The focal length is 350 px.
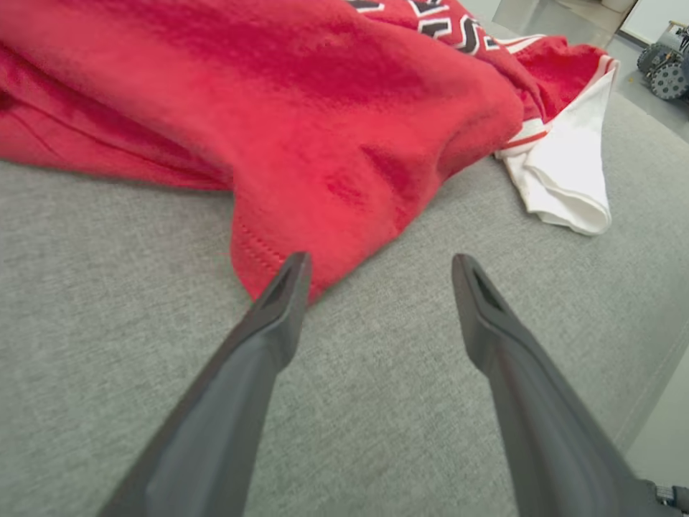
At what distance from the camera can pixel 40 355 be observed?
10.4 cm

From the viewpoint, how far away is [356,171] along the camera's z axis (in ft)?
0.464

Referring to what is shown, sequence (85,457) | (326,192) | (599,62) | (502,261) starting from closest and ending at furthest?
1. (85,457)
2. (326,192)
3. (502,261)
4. (599,62)

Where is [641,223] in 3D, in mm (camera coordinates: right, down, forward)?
(217, -25, 235)

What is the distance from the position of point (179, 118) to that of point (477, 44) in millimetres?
151

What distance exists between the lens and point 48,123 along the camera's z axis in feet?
0.439

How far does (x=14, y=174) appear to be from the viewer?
0.134 metres

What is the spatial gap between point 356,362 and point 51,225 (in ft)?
0.383

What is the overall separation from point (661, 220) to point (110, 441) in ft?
1.154

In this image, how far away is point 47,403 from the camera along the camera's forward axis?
3.87 inches

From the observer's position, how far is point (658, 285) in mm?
208

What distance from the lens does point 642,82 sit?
79.78 inches

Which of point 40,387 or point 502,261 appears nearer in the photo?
point 40,387

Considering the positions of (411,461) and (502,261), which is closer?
(411,461)

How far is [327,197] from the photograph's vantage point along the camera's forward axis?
13.5 cm

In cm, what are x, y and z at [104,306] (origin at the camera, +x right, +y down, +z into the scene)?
(-7.6, 1.5, 11.5)

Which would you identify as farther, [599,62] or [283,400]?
[599,62]

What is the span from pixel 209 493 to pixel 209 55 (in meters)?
0.139

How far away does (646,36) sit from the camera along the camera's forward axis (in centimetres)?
269.3

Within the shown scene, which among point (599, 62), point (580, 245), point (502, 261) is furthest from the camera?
point (599, 62)

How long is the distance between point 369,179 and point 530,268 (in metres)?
0.099

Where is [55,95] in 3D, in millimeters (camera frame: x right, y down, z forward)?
(-109, -62, 133)

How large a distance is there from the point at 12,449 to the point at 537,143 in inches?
10.40
